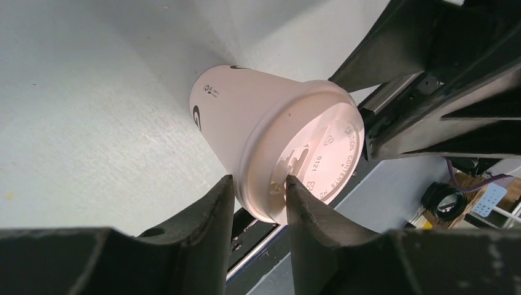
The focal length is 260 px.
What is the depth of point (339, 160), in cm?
15.8
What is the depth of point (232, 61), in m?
0.220
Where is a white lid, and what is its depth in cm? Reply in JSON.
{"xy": [308, 145], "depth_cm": 13.4}
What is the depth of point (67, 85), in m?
0.163
